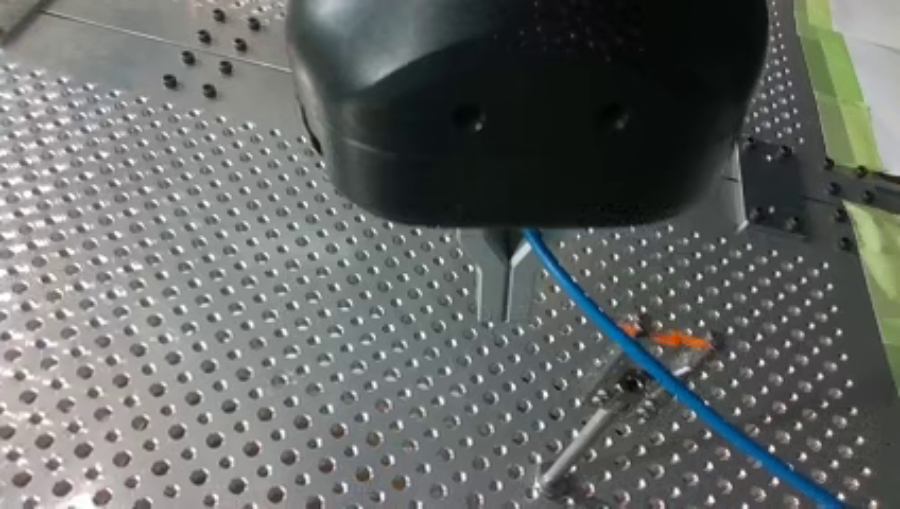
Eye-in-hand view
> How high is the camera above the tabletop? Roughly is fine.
35cm
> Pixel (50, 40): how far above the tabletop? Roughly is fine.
0cm
